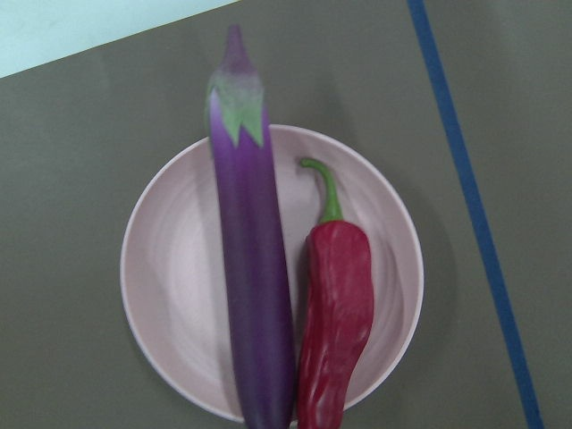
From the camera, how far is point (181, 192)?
0.292 m.
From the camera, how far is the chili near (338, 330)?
0.267 m.
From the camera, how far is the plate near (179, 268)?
0.297 m.
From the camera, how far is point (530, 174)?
0.276 m.
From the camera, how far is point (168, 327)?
0.292 m.
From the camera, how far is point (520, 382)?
0.277 m.
